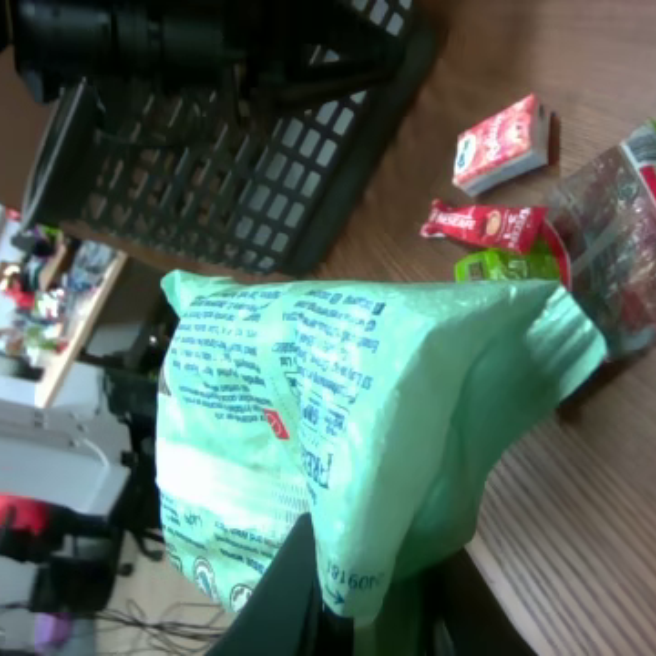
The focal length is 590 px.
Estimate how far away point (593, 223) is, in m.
0.365
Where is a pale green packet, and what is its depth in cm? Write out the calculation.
Location: (354, 390)
Edge pixels: (376, 613), (384, 285)
Apparent span = √((384 - 376)² + (613 - 285)²) = 328 px
Actual span ≈ 4.3 cm
Depth = focal length × actual span / apparent span = 590 × 4.3 / 328 = 7.7 cm
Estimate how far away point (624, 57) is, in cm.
41.3
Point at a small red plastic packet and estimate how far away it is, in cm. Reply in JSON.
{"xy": [487, 226], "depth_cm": 43.5}
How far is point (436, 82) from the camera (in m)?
0.590
